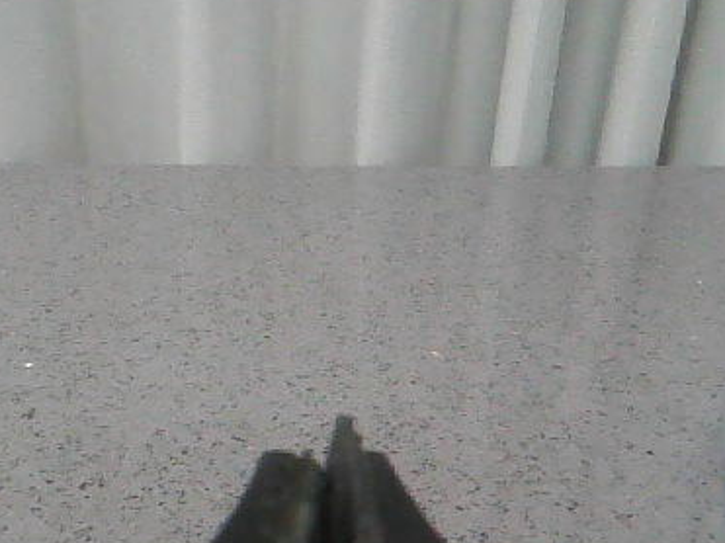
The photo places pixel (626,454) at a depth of 416mm.
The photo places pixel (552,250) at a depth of 606mm.
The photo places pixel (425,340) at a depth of 494mm.
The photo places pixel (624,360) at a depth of 487mm.
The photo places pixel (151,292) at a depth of 525mm.
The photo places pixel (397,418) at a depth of 430mm.
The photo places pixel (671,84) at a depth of 750mm.
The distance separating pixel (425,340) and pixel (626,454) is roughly 120mm.
